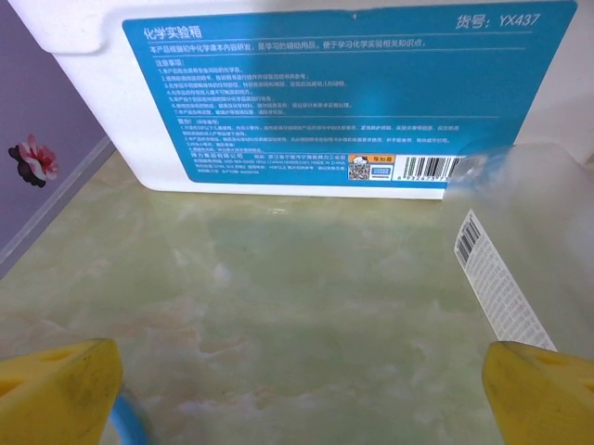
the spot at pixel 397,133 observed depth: 19 cm
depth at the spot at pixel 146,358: 18 cm
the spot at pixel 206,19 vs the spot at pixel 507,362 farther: the spot at pixel 206,19
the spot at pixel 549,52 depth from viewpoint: 15 cm
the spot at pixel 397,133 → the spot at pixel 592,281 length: 10 cm
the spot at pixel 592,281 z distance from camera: 13 cm
